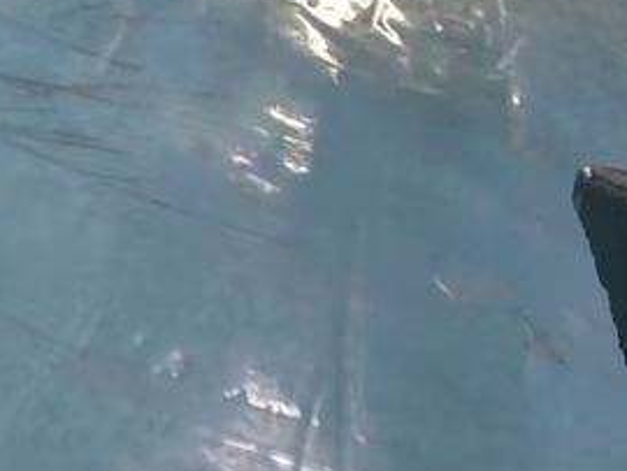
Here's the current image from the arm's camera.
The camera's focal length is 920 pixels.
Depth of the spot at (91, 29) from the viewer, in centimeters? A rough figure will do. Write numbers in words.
twenty-two centimetres
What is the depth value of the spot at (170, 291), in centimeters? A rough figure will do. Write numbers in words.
sixteen centimetres
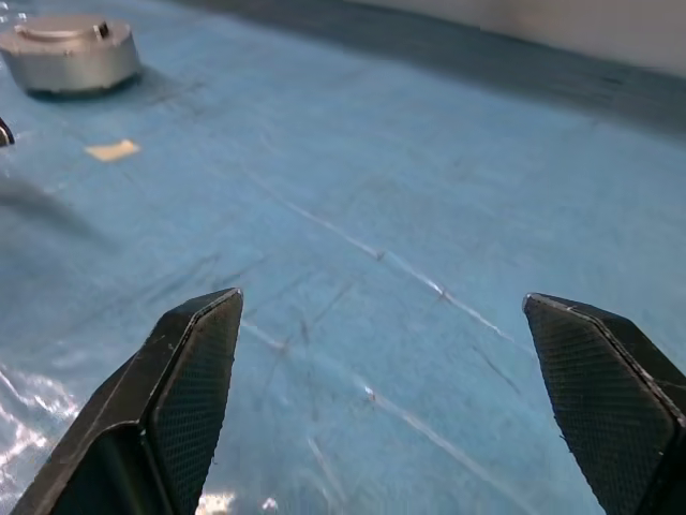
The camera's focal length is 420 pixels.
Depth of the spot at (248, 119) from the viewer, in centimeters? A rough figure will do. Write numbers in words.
thirty-two centimetres
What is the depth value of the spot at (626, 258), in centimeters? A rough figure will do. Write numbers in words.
twenty-one centimetres
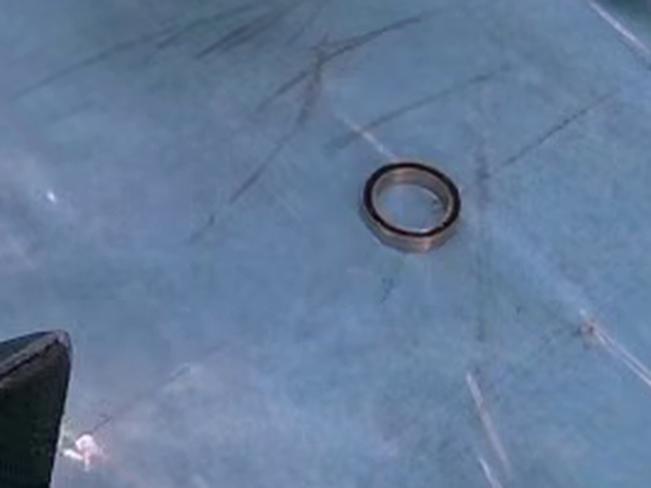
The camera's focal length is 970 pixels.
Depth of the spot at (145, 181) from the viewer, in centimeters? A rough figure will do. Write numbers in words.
twenty centimetres
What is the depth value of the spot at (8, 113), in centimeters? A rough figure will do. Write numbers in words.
twenty centimetres
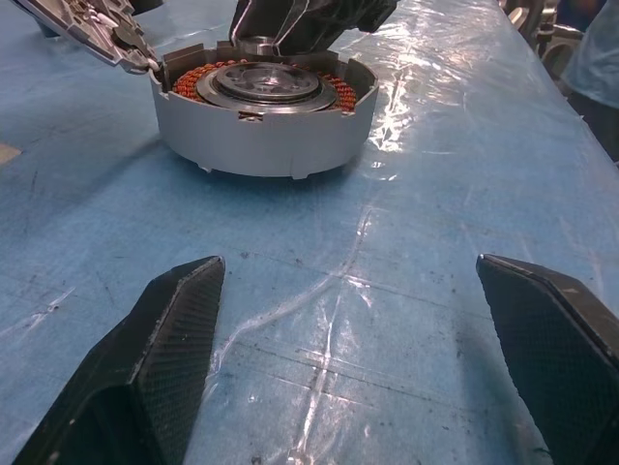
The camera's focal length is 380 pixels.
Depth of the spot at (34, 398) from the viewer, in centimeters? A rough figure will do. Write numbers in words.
eight centimetres
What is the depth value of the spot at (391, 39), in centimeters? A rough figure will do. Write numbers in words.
thirty-four centimetres
